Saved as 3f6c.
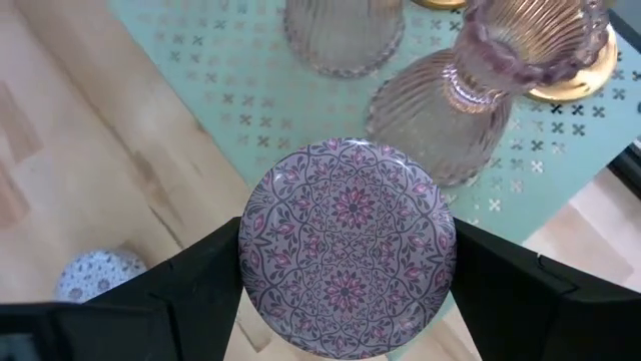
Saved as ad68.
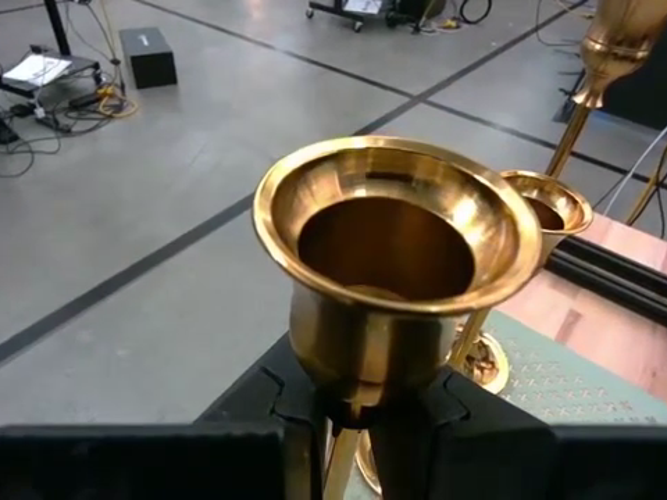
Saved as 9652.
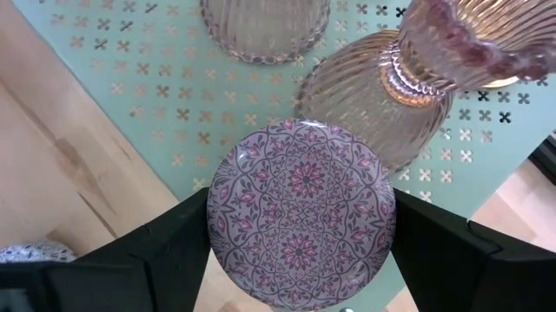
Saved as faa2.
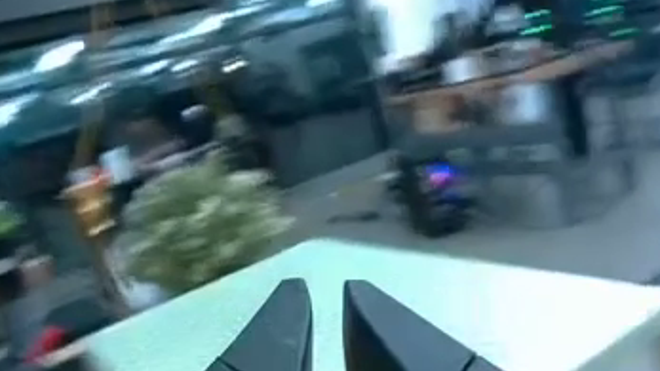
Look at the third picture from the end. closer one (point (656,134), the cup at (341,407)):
cup at (341,407)
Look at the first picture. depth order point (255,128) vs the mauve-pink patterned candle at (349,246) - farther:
point (255,128)
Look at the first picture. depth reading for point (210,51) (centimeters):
18.4
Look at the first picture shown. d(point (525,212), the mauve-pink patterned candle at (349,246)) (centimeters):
13.0
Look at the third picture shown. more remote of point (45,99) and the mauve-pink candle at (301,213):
point (45,99)
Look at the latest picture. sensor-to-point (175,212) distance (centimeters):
66.3
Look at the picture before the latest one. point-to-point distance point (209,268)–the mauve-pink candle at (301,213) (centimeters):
21.1
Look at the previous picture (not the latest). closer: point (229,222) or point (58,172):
point (229,222)
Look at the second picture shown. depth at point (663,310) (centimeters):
55.0
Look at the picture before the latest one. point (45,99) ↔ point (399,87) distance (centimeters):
31.6
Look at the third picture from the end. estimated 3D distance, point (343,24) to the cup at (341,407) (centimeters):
436.4
